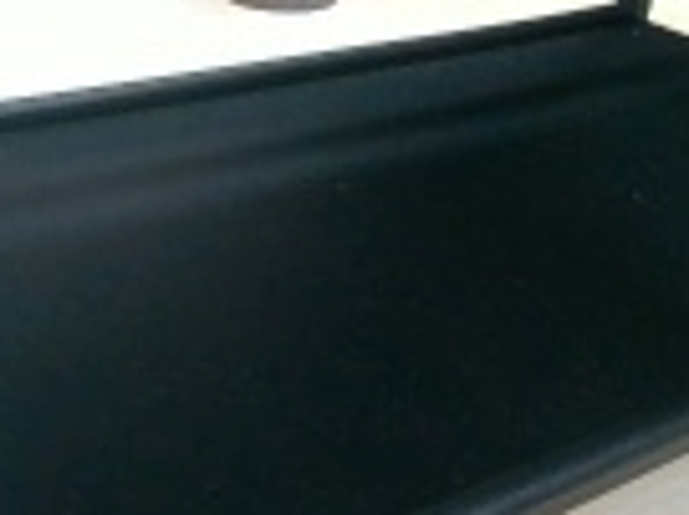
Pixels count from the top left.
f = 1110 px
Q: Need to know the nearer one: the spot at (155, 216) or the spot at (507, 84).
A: spot at (155, 216)
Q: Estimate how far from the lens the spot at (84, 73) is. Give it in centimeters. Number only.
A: 33.9
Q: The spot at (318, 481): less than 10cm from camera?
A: No
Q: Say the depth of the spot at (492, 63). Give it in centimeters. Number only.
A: 36.5
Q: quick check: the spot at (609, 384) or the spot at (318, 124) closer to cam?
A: spot at (609, 384)
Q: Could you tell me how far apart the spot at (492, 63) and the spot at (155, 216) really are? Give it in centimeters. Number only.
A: 15.7
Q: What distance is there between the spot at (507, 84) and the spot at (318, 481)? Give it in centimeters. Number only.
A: 20.6
